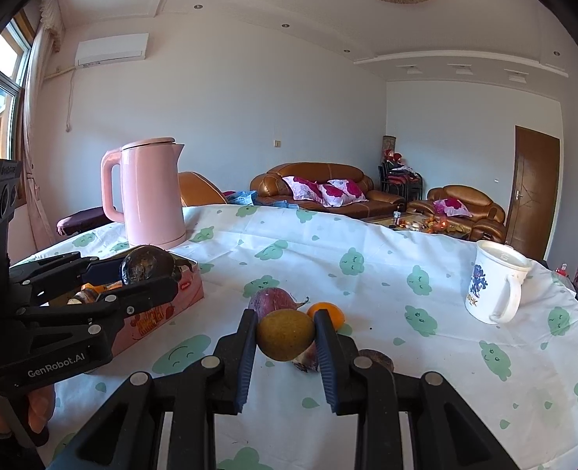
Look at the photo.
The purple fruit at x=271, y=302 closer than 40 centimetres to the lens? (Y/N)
Y
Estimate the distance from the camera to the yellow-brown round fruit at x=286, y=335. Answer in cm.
10.0 centimetres
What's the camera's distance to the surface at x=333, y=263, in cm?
40.4 centimetres
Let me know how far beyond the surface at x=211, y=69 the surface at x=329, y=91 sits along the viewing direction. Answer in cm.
102.5 centimetres
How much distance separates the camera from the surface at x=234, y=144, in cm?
263.4 centimetres
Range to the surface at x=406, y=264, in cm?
37.3 centimetres
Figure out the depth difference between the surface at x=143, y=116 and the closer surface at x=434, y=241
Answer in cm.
155.1 centimetres
